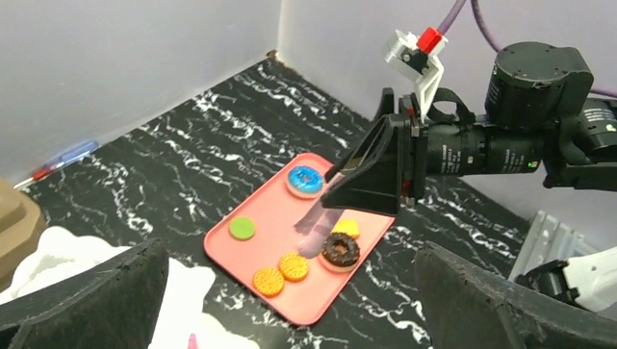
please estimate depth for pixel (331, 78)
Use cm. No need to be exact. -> Maybe 101 centimetres.
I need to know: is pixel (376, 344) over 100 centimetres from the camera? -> Nope.
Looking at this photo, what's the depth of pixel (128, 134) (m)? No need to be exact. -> Approximately 0.78 metres.
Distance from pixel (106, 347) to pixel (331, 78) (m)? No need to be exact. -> approx 0.96 metres
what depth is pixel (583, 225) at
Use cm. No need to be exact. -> 84 centimetres.
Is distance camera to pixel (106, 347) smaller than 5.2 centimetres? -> Nope.
